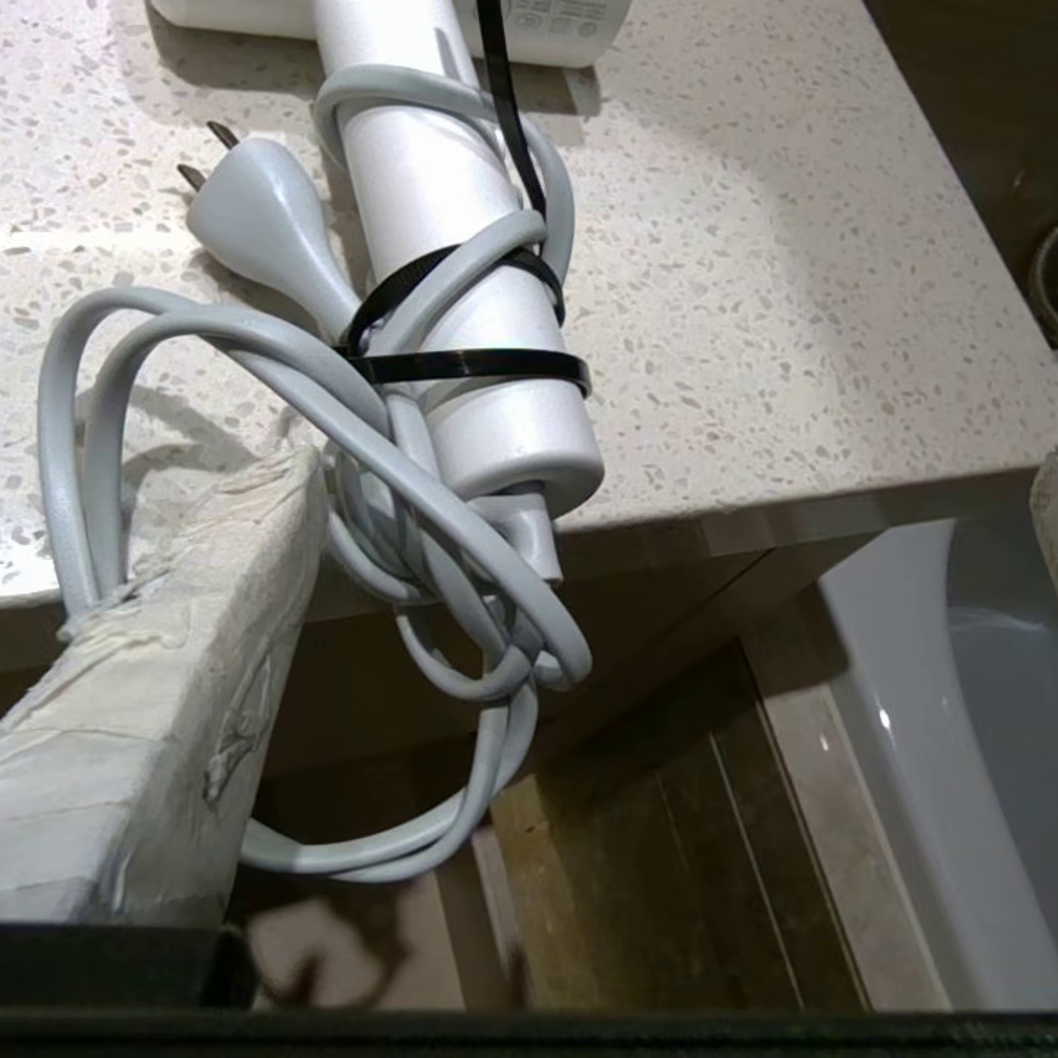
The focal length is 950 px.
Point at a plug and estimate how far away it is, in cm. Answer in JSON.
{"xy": [257, 221], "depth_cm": 21.3}
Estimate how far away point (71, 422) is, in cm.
18.3
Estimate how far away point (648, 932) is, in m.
0.657
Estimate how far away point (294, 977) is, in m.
0.657
